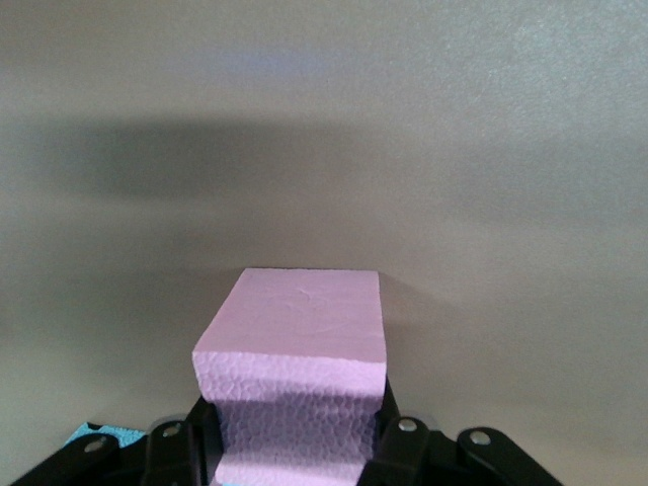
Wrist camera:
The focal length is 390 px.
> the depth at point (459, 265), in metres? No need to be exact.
0.17 m.
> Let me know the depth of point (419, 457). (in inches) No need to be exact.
4 in.
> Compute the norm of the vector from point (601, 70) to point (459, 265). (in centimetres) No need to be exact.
9 cm.
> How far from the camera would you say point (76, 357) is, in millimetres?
212 mm.
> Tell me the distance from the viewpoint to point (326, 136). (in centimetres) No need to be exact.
15 cm.
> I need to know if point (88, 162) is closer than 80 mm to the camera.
No.
